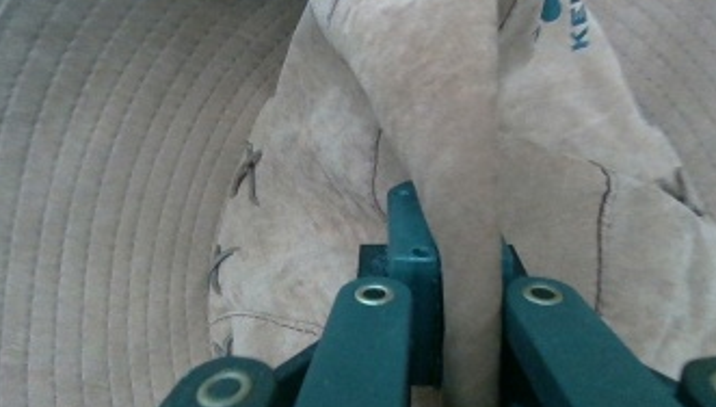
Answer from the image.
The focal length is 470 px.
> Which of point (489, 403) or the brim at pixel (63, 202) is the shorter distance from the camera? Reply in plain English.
It's point (489, 403).
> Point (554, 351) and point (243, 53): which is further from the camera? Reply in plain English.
Farther: point (243, 53)
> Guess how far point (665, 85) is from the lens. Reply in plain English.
I'd estimate 18.3 cm.
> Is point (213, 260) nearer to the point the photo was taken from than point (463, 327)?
no
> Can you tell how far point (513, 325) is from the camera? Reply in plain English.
7.1 cm.
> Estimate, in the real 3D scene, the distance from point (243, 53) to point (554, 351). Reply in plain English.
It's about 17.3 cm.
